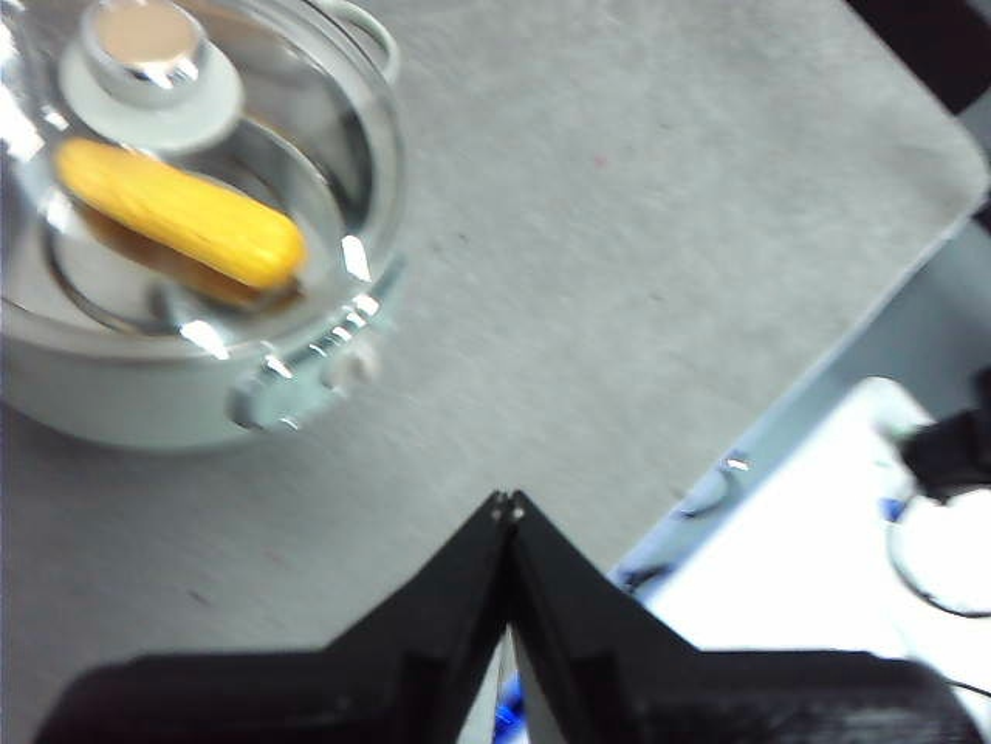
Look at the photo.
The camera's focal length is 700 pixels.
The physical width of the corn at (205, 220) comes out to 4 cm.
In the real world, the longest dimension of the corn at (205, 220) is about 14 cm.
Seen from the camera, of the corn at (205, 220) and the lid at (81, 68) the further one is the corn.
